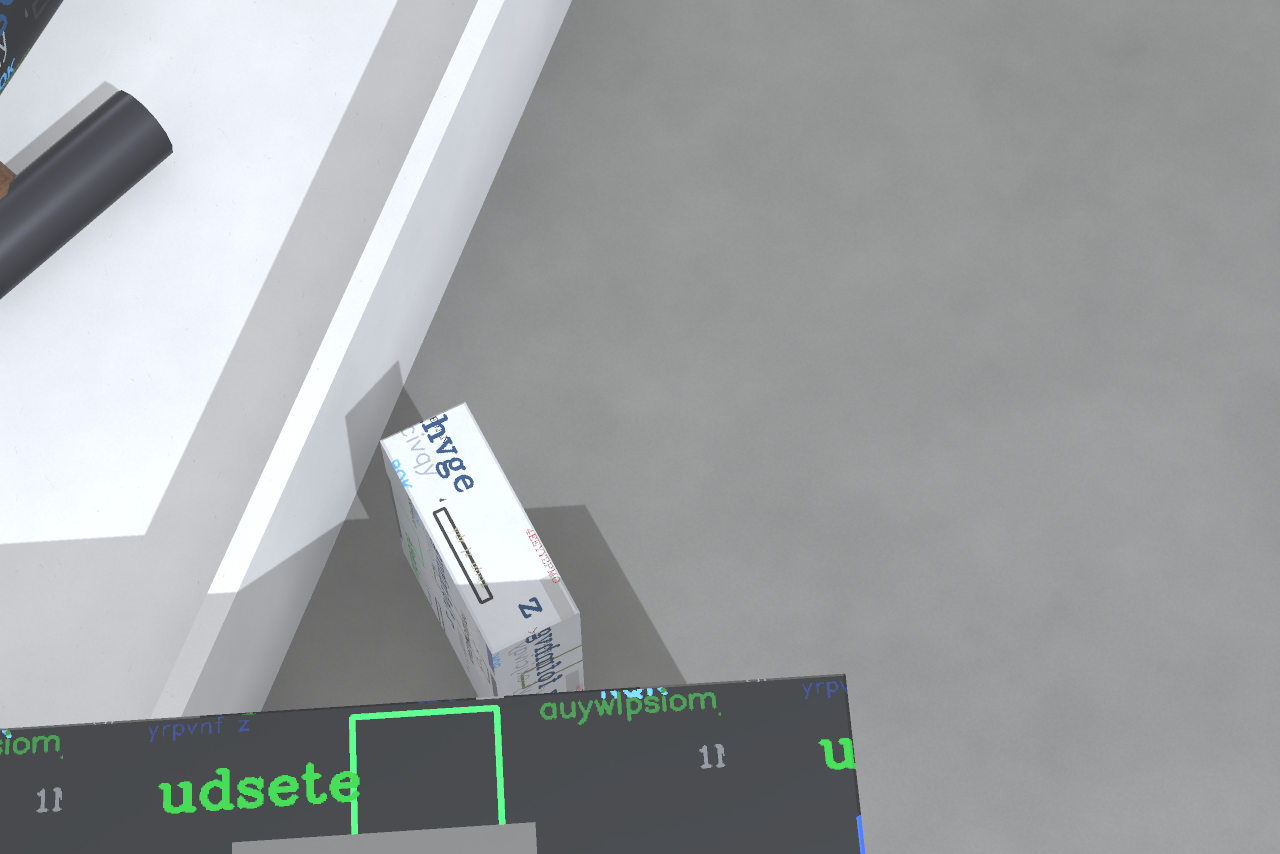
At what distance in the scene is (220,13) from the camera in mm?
888

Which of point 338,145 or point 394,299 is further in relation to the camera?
point 338,145

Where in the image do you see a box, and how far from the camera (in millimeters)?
[481, 560], 712 millimeters

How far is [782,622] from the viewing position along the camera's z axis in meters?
0.792

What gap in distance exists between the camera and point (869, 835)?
76.3 centimetres

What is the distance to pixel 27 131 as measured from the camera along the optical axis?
2.844ft

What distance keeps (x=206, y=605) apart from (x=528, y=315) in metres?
0.173

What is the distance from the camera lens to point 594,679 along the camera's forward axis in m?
0.784

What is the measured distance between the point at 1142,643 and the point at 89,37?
0.408m

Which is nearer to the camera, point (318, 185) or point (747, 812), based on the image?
point (747, 812)

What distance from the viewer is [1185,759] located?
77.3 cm

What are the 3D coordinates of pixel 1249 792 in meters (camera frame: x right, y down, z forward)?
(0.182, 0.109, 0.768)

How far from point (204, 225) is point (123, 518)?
4.22 inches

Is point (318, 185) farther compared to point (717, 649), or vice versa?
point (318, 185)

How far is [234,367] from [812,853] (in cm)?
32.4

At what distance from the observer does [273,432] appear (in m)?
0.817

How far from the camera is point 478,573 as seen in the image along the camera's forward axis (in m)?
0.711

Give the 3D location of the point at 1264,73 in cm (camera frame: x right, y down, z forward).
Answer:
(21.3, -12.1, 88.0)
